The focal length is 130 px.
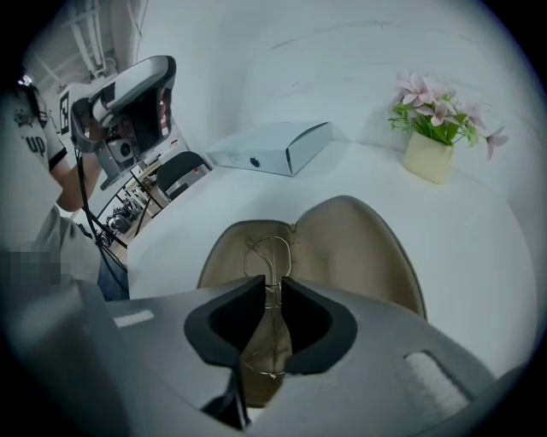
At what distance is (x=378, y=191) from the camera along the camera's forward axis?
0.566ft

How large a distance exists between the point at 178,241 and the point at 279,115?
0.479m

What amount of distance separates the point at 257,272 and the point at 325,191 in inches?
6.23

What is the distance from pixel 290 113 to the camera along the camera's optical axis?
0.358 m

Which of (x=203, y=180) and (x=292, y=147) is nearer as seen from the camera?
(x=292, y=147)

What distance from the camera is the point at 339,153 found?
0.276 m

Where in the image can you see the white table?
(461, 247)

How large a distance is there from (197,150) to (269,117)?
911 millimetres

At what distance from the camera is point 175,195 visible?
0.824 meters

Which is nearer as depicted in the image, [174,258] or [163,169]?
[174,258]

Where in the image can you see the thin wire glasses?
(271, 255)

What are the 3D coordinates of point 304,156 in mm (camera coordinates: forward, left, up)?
(252, -64, 123)

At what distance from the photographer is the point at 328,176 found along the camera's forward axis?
0.225m

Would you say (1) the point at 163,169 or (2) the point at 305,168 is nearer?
(2) the point at 305,168

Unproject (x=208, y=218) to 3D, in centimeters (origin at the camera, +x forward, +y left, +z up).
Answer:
(22.7, 12.2, -0.7)

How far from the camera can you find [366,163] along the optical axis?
0.749ft

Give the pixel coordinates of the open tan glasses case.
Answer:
(363,247)

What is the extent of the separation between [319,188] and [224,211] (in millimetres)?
174

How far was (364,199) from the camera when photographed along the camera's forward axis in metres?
0.170

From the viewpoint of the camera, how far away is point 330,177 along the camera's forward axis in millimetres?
221
